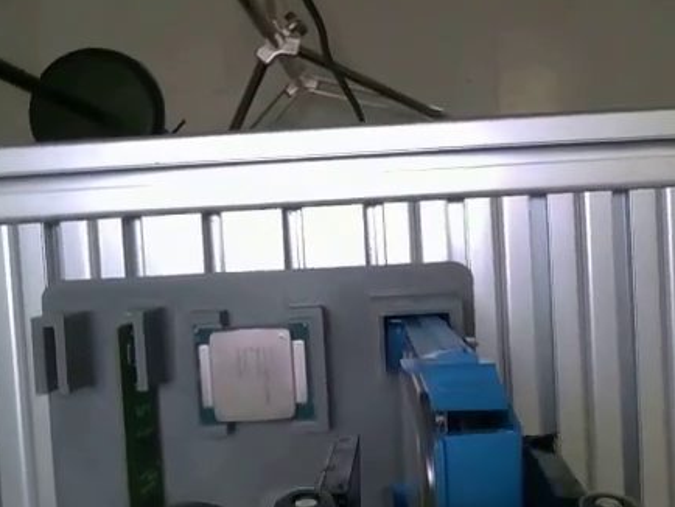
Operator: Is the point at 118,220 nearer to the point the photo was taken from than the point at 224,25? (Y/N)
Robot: Y
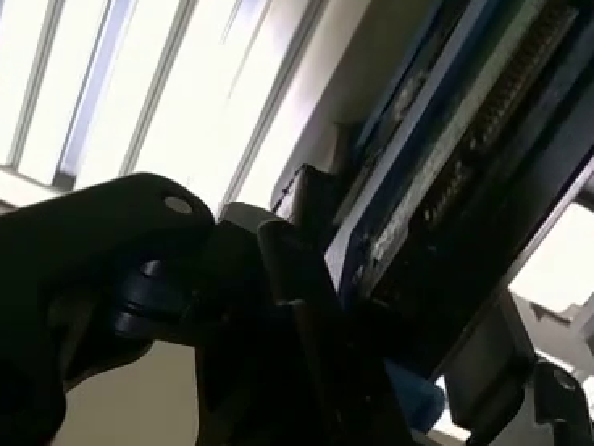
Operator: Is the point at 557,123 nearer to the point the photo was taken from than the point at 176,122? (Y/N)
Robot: Y
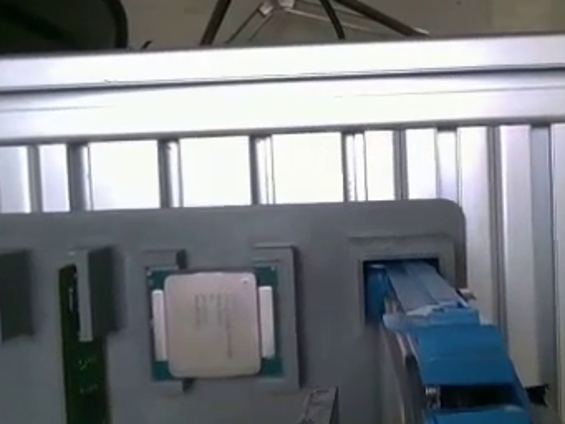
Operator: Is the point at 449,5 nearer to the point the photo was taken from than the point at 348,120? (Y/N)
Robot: N
